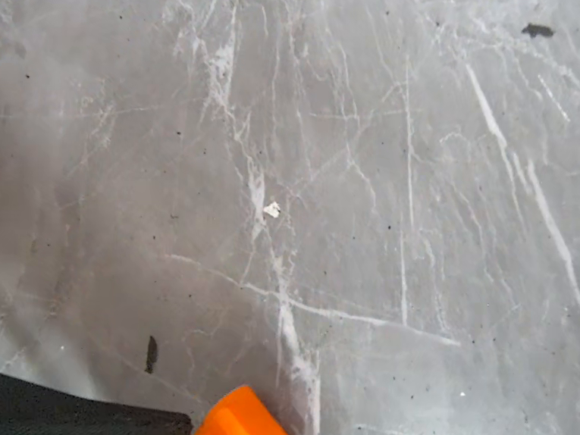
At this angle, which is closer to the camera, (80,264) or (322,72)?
(322,72)

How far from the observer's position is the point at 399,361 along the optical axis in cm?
17.1

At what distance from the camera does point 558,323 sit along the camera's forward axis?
141mm

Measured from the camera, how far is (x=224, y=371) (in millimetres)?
215

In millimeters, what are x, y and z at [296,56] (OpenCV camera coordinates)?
(5, -61, 219)

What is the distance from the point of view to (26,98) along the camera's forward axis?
1.055 ft

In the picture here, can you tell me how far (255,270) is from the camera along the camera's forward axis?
8.42 inches

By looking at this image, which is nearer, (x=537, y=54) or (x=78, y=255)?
(x=537, y=54)

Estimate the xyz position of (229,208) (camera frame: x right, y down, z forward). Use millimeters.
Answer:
(-22, -3, 227)

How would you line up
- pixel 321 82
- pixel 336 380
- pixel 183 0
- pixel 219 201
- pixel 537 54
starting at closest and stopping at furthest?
1. pixel 537 54
2. pixel 336 380
3. pixel 321 82
4. pixel 219 201
5. pixel 183 0

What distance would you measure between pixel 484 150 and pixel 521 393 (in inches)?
3.01

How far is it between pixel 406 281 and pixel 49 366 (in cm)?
18.5

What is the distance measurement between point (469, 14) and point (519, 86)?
0.109 feet

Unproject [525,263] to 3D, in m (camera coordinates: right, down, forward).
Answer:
(0.075, 0.013, 0.150)

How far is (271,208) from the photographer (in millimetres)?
214

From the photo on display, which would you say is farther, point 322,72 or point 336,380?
point 322,72

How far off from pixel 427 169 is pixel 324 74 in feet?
0.20

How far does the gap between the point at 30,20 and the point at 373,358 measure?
264mm

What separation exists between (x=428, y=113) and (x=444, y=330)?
0.07 m

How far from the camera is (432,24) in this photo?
185 millimetres

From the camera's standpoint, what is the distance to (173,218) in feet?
0.80

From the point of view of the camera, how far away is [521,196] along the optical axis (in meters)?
0.15

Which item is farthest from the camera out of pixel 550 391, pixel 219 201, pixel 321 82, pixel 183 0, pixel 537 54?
pixel 183 0
